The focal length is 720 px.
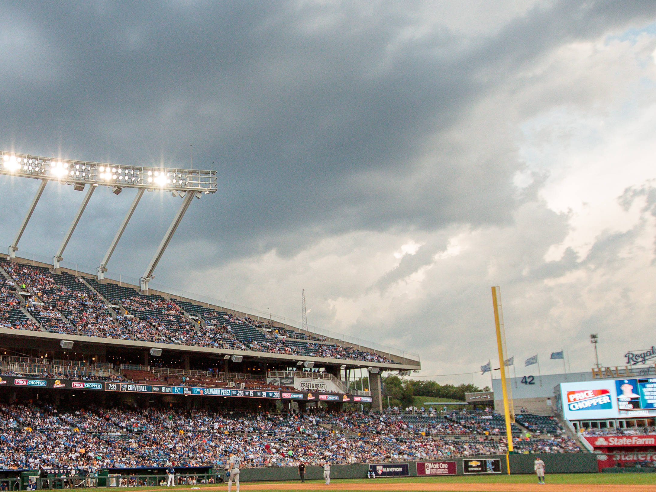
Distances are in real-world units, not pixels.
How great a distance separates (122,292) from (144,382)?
11.3 metres

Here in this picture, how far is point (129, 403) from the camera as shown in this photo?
56549mm

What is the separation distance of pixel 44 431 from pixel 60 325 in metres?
9.21

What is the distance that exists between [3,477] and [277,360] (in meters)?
31.7

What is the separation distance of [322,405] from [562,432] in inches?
794

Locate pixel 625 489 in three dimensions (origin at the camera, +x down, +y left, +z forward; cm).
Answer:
(1050, -1200, 3403)

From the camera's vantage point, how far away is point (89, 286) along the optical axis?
203ft

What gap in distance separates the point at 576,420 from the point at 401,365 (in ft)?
59.6

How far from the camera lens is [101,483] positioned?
42255mm

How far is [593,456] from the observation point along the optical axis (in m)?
50.7

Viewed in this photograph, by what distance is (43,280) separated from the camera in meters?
58.3

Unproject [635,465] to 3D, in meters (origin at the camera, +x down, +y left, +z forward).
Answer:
(14.54, -18.96, 52.39)

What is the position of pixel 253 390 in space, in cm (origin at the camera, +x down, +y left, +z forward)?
(1240, 649, 6162)

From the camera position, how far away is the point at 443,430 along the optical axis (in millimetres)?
68855

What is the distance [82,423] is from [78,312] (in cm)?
994

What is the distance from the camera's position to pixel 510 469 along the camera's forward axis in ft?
177

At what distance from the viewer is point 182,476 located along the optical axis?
4655cm

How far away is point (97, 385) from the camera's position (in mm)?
50788
